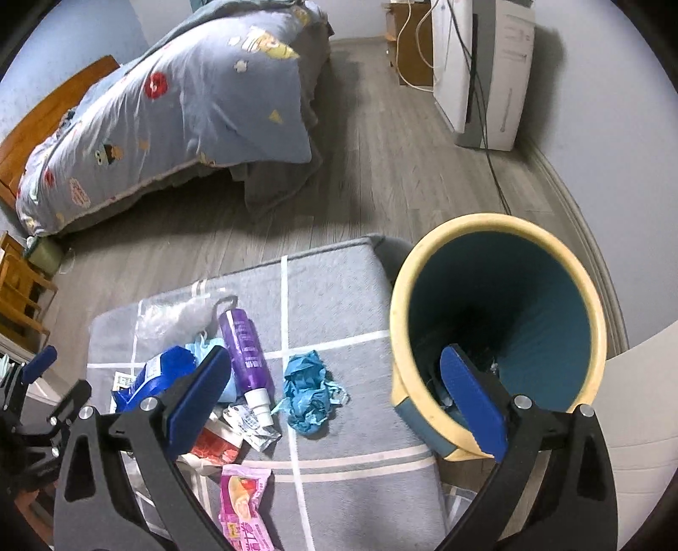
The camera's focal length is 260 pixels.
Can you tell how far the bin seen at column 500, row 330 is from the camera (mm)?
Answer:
380 millimetres
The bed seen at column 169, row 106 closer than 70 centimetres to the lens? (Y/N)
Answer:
Y
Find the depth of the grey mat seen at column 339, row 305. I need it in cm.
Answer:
27.3 centimetres
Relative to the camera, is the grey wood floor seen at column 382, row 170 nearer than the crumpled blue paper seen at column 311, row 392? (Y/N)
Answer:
N
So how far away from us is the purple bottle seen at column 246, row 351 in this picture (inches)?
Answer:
9.5 inches
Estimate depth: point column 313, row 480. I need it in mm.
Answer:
190 millimetres
